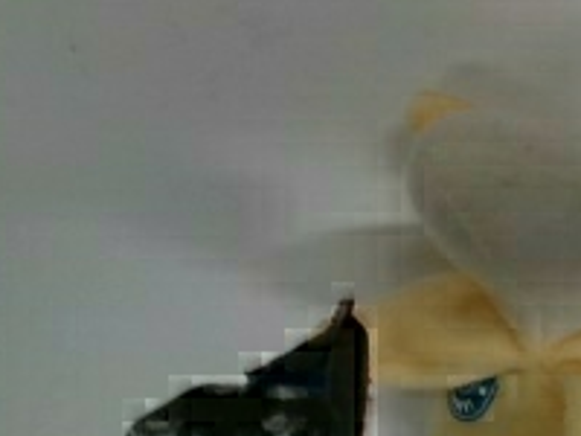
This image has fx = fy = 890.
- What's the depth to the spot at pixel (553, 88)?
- The depth is 8.0 in.
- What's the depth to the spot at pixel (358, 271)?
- The depth is 8.1 in.
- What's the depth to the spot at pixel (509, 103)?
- The depth is 8.0 in.
